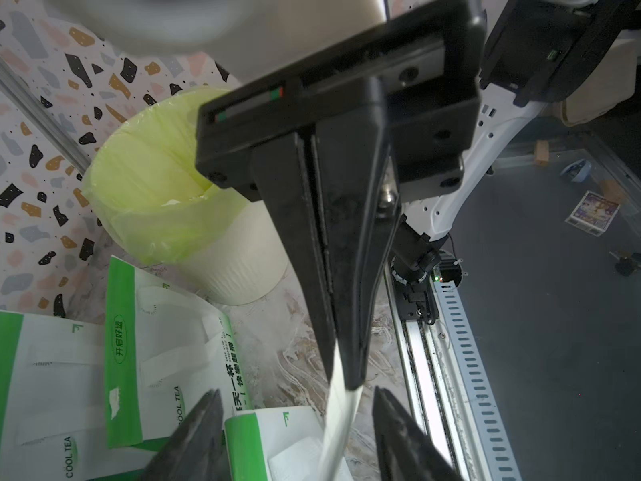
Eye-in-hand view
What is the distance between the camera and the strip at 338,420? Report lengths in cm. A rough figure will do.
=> 9 centimetres
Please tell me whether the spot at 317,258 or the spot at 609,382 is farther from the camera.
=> the spot at 609,382
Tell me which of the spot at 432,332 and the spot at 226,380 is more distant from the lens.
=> the spot at 432,332
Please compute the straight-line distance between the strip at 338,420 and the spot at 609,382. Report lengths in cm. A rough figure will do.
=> 60 centimetres
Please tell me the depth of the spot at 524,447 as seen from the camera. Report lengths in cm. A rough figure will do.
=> 41 centimetres
